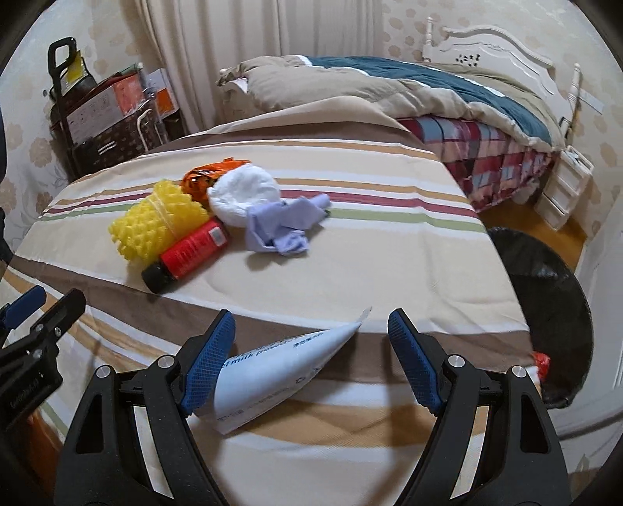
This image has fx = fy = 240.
depth at the spot at (213, 405):
8 centimetres
the spot at (402, 250)–the spot at (402, 74) distance:
60 centimetres
the spot at (300, 139) depth value:
29 centimetres
more remote of the spot at (330, 402) and the spot at (402, 250):
The spot at (402, 250)
